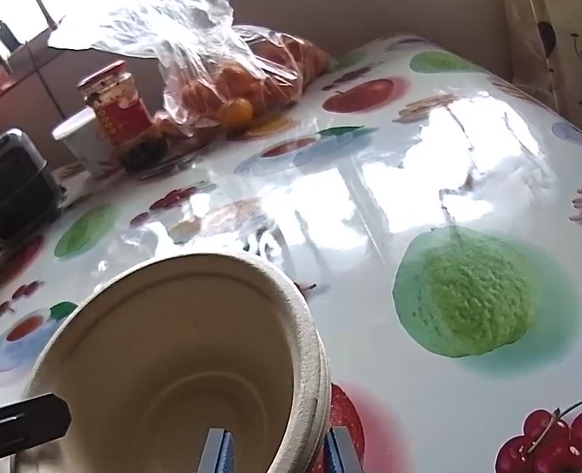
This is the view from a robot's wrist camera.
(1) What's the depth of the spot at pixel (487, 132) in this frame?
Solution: 304 millimeters
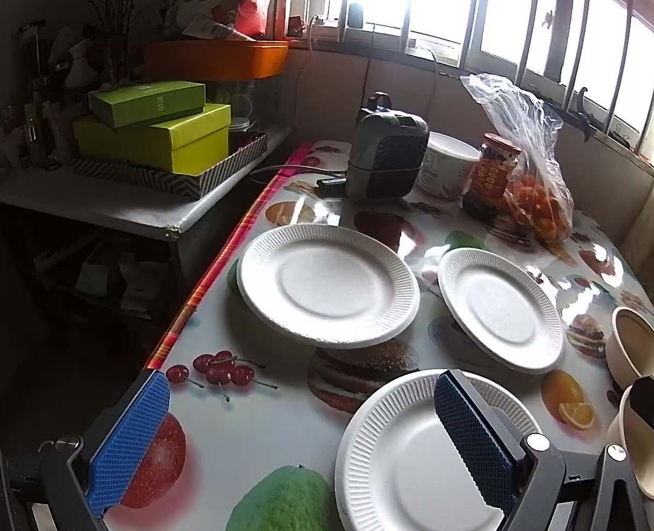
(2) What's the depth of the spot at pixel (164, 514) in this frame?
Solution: 143 millimeters
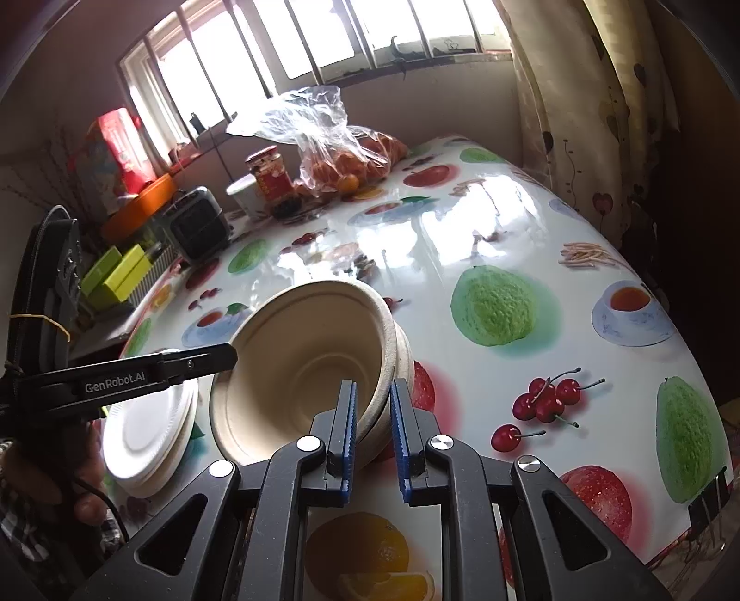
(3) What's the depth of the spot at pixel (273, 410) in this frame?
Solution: 183 millimeters
